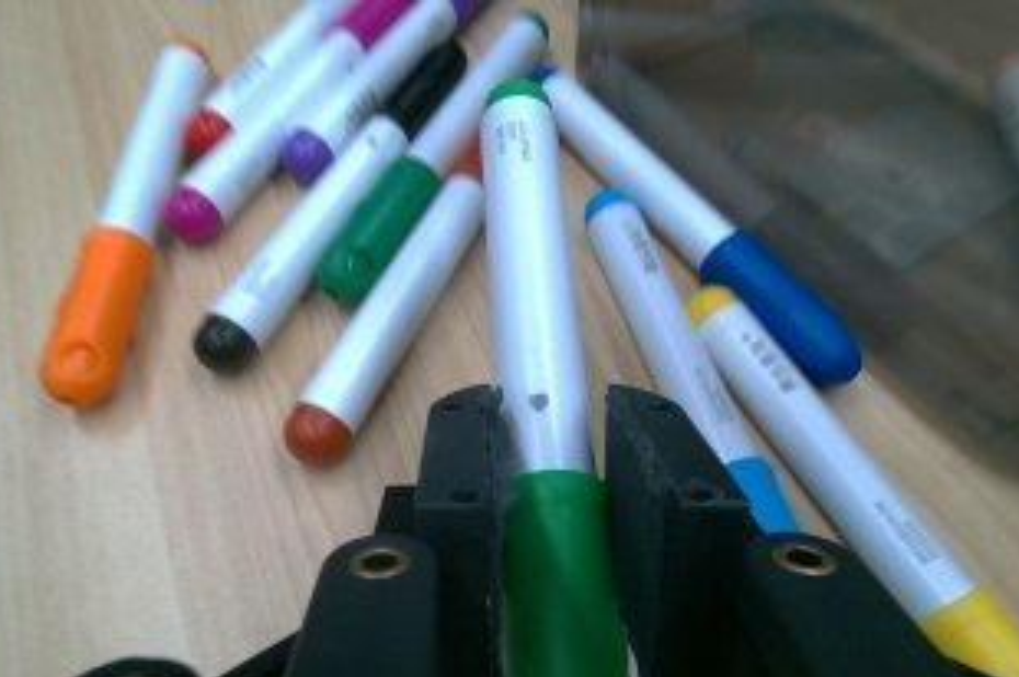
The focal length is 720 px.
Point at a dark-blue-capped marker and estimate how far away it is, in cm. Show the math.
Position in the image: (728, 254)
Opposite edges: (674, 248), (711, 207)
Size in pixels = √((711 − 674)² + (248 − 207)²) = 55 px
True size ≈ 1.5 cm
Distance = focal length × true size ÷ size in pixels = 720 × 1.5 ÷ 55 = 19.6 cm
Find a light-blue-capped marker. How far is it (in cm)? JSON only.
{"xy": [668, 340], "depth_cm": 17.1}
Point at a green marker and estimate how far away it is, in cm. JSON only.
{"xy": [382, 218], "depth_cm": 18.8}
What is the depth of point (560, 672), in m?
0.081
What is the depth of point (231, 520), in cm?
16.0
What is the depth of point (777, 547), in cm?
7.0
